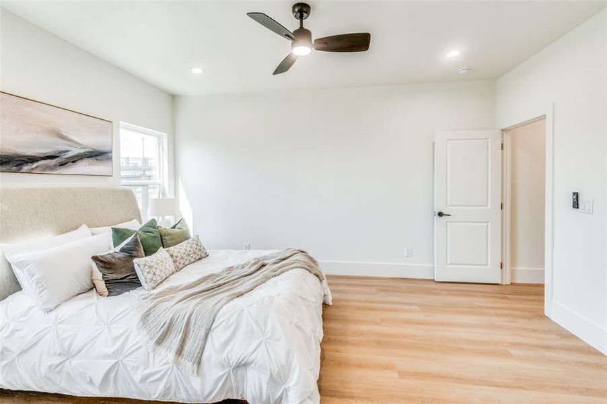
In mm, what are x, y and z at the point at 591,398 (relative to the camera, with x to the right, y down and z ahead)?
(1736, 1184, 1704)

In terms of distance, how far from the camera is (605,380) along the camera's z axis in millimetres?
1850

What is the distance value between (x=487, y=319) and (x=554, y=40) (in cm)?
268

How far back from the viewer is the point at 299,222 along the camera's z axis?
4.12 meters

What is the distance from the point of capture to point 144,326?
1589 millimetres

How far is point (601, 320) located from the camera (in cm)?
220

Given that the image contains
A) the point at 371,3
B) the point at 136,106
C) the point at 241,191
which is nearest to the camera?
the point at 371,3

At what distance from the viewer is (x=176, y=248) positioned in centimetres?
246

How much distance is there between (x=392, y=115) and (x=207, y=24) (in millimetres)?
2540

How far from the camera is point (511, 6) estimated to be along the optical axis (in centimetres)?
212

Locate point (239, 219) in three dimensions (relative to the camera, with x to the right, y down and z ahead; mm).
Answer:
(-957, 268, 4250)

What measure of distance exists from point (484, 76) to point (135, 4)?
377 cm

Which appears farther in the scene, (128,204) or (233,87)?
(233,87)

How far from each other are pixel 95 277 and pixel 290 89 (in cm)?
319

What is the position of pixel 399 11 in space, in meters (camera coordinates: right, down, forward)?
(0.74, -1.47, 2.17)

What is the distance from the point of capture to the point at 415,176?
386 cm

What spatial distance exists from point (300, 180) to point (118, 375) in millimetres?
3005

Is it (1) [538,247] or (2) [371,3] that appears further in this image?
(1) [538,247]

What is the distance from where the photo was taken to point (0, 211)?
199 centimetres

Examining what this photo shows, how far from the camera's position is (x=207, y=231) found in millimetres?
4324

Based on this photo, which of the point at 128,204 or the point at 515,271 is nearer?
the point at 128,204

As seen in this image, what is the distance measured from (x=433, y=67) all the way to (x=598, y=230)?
86.8 inches

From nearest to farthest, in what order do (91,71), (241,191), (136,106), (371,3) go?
(371,3) < (91,71) < (136,106) < (241,191)
